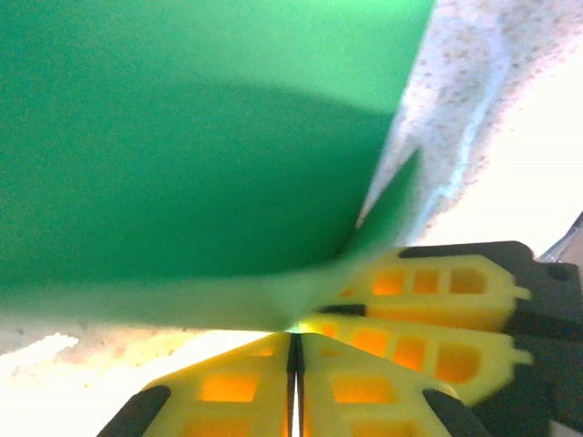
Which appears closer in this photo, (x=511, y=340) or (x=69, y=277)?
(x=69, y=277)

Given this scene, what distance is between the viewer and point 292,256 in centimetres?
9.9

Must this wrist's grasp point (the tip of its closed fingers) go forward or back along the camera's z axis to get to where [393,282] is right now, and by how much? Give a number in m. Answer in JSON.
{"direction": "forward", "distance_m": 0.022}

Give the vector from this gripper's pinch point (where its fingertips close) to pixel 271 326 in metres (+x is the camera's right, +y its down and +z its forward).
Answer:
(-0.007, -0.001, 0.016)

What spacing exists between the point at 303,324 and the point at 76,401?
0.06 metres

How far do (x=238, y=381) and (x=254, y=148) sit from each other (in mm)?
46

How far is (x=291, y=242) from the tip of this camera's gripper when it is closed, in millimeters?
28

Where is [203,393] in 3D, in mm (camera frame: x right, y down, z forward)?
(-15, 31, 62)

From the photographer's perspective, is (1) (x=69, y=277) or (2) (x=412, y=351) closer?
(1) (x=69, y=277)

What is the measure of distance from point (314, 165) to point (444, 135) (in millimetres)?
57

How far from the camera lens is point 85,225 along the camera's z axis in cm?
5.8

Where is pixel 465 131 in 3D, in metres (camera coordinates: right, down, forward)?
(0.062, -0.031, 0.125)

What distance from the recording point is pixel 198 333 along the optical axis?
0.09 m

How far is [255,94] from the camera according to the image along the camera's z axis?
0.211ft

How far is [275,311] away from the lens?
0.347 feet

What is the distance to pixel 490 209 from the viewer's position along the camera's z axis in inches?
7.65

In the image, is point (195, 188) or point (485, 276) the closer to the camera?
point (195, 188)

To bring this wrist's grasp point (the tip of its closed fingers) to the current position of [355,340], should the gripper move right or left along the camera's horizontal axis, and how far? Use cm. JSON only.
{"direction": "right", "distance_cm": 1.8}

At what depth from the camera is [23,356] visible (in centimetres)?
6.4

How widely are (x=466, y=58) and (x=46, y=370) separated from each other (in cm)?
12.7

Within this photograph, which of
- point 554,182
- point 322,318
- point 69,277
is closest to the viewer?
point 69,277

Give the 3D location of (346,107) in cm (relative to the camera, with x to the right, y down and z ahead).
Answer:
(1.3, -2.5, 8.1)

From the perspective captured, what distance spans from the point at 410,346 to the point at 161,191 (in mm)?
73

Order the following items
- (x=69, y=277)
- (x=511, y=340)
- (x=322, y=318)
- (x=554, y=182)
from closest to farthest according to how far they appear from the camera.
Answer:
(x=69, y=277) → (x=511, y=340) → (x=322, y=318) → (x=554, y=182)

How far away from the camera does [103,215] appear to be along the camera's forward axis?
0.192 ft

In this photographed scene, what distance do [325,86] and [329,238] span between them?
0.05 metres

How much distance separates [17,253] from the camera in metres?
0.05
